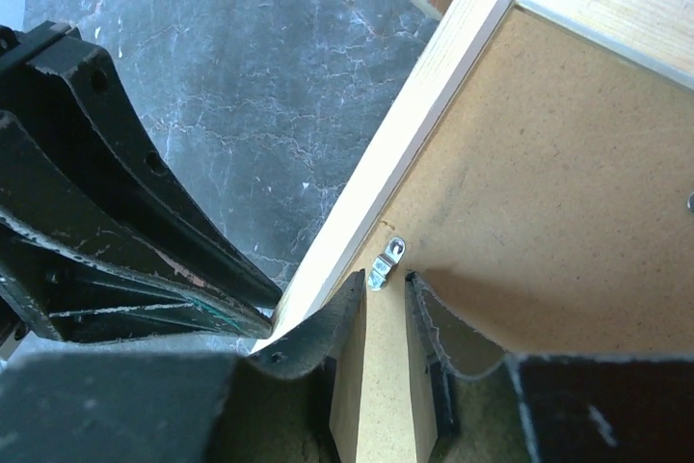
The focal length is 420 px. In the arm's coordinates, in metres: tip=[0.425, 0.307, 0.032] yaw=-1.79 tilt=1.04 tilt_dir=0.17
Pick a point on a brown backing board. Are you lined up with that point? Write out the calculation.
Brown backing board: at (566, 251)
Where the gripper would land if lowered vertically: (396, 278)
Gap right in the picture ≈ 0.059 m
Gap up in the picture ≈ 0.011 m
Picture right, in the arm's axes = (cos(yaw), sin(yaw)) = (cos(-1.79), sin(-1.79)) = (-0.217, -0.976)
Picture up, in the arm's axes = (-sin(yaw), cos(yaw)) = (0.976, -0.217)
Move = gap right · picture right + gap up · picture up = 0.059 · (-0.217, -0.976) + 0.011 · (0.976, -0.217) = (-0.002, -0.060) m
Goal = tip + move = (0.425, 0.307) + (-0.002, -0.060) = (0.423, 0.247) m
Distance to move = √((-0.002)² + (-0.060)²) = 0.060 m
Lined up (within 0.02 m)? 0.060 ≥ 0.02, so no
